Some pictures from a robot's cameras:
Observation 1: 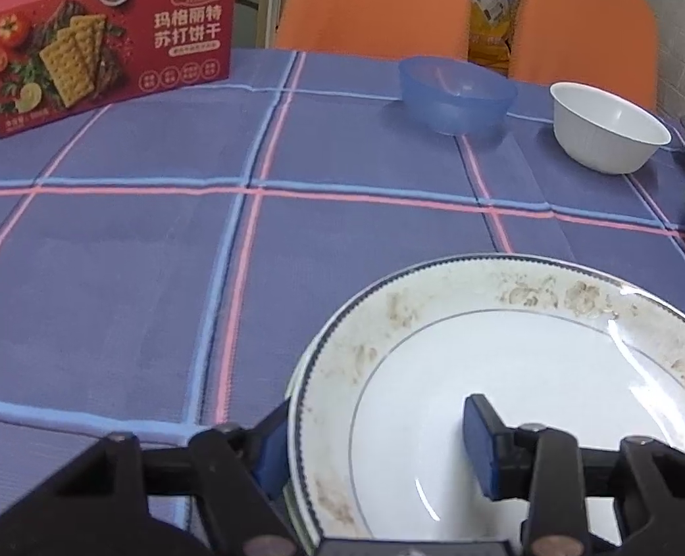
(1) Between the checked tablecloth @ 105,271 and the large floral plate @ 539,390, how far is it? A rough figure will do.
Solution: ~21 centimetres
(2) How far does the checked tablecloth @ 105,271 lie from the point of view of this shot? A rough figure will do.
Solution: ~23 centimetres
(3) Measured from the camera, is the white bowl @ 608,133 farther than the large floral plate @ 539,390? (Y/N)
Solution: Y
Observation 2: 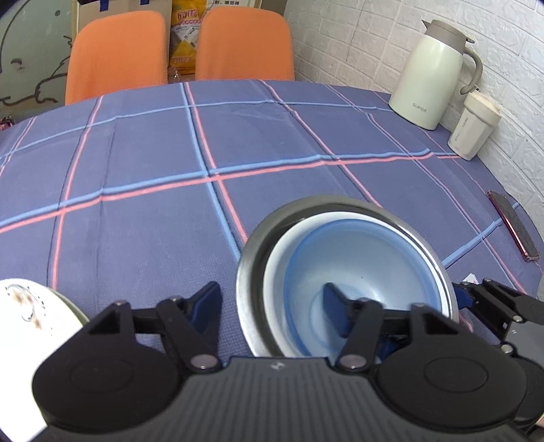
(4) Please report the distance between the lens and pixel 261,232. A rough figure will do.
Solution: ~14 centimetres
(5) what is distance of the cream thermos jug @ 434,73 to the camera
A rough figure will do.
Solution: ~39 centimetres
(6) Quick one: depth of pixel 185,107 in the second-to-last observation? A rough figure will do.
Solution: ~38 centimetres
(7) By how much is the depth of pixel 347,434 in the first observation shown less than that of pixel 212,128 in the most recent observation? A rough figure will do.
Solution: 14 centimetres
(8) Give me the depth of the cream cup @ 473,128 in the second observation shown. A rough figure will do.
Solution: ~38 centimetres
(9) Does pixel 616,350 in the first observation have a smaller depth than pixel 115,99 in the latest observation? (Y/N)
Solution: Y
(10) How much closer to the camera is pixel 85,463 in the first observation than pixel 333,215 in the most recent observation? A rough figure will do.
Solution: 7 centimetres
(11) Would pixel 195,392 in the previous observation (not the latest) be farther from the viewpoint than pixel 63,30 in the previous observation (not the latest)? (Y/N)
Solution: N
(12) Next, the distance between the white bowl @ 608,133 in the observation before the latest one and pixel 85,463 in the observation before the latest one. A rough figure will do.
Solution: ~38 centimetres
